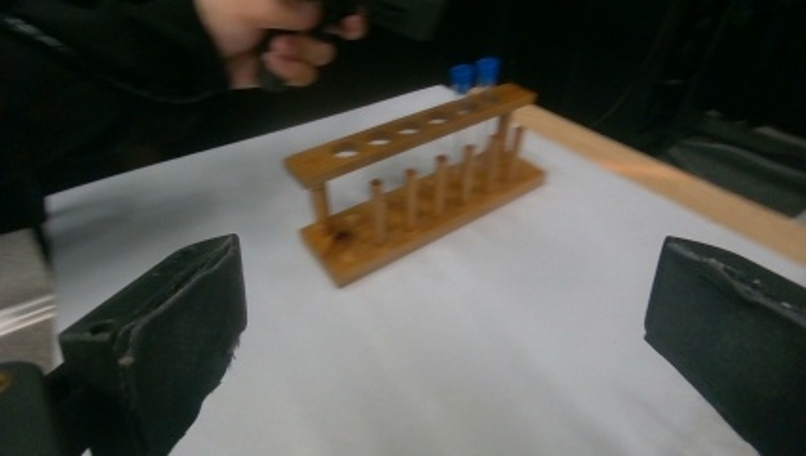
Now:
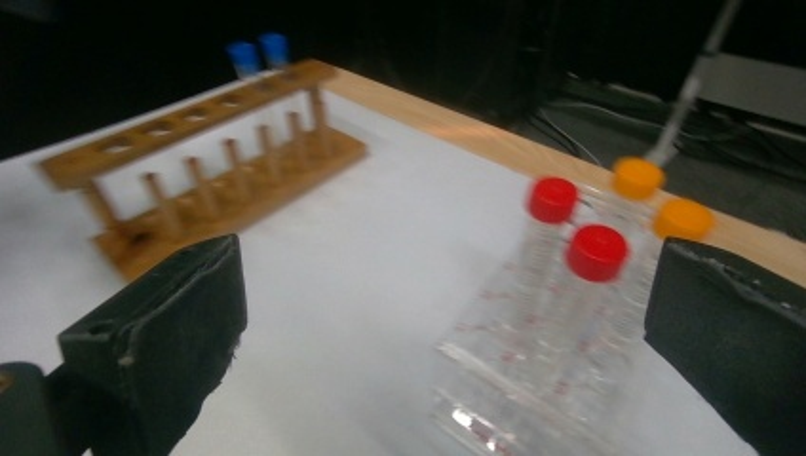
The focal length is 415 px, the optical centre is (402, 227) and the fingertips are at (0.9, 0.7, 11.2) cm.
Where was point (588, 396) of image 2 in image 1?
out of view
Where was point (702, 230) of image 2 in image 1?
out of view
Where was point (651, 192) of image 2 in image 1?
out of view
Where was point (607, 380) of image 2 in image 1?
out of view
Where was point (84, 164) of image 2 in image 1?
[319, 165]
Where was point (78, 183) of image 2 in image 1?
[313, 183]
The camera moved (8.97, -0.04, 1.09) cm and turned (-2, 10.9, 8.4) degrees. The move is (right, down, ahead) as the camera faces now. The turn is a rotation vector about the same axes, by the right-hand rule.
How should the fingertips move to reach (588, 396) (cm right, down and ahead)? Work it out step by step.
In image 1: out of view, so can't triangulate
Estimated depth: about 16.7 cm
Right of the camera: about 7.6 cm
Down from the camera: about 6.9 cm
Offset = (right, down, depth) - fingertips = (7.6, 6.9, 16.7) - (0.9, 0.7, 11.2) = (6.7, 6.2, 5.5) cm
Would the fingertips close on that exact spot? no
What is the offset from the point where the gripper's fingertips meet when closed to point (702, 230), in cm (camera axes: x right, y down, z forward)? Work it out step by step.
In image 1: out of view, so can't triangulate
Estimated depth: about 16.6 cm
Right of the camera = (x - centre x) * depth / focal length = (702 - 402) * 16.6 / 415 = 12.0 cm
Down from the camera = (y - centre y) * depth / focal length = (230 - 227) * 16.6 / 415 = 0.1 cm
Offset = (right, down, depth) - fingertips = (12.0, 0.1, 16.6) - (0.9, 0.7, 11.2) = (11.1, -0.6, 5.4) cm
Would the fingertips close on that exact spot? no
